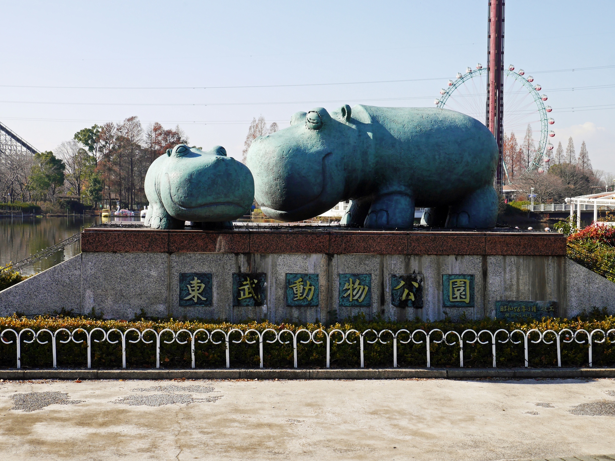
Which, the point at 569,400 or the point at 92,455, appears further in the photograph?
the point at 569,400

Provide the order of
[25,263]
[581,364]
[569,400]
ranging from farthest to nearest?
[25,263] > [581,364] > [569,400]

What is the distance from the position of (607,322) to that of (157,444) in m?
5.61

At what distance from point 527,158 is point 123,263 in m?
77.1

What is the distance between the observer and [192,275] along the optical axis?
7.46 m

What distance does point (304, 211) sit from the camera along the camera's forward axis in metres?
8.29

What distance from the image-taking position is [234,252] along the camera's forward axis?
7457 millimetres

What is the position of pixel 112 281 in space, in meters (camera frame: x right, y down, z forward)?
(-2.46, 0.64, 7.40)

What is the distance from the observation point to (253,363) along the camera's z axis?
21.8 ft

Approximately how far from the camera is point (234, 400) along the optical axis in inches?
222

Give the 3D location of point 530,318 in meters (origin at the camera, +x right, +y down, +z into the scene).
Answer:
(2.90, 1.14, 7.66)

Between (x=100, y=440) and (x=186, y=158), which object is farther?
(x=186, y=158)

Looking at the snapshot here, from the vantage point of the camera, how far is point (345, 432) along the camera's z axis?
486 cm

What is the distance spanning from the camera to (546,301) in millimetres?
7730

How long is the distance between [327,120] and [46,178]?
2263 inches

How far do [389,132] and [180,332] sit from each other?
399 centimetres

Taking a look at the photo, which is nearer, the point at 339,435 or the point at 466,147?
the point at 339,435

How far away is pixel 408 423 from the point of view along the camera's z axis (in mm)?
5101

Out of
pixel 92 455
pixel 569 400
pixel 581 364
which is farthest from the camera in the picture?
pixel 581 364

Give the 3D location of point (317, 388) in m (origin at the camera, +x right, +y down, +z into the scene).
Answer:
(0.10, 1.65, 6.15)

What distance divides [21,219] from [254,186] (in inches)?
2207

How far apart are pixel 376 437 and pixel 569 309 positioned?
4.23m

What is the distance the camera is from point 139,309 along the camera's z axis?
7430mm
